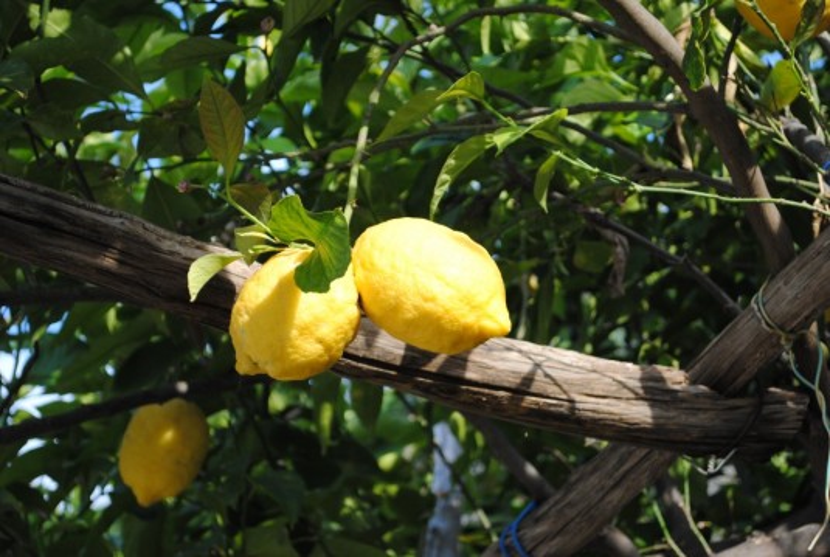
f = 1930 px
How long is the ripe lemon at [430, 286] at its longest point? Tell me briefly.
It measures roughly 0.098 m.
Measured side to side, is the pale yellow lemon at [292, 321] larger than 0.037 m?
Yes.
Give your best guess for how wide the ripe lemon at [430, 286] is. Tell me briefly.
Best guess: 0.068 m.
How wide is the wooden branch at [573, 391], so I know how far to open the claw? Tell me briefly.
About 0.051 m across.
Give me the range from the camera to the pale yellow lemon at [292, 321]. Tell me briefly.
It's 1.054 m away.
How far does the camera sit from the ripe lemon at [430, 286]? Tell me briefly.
It's roughly 1.068 m from the lens.
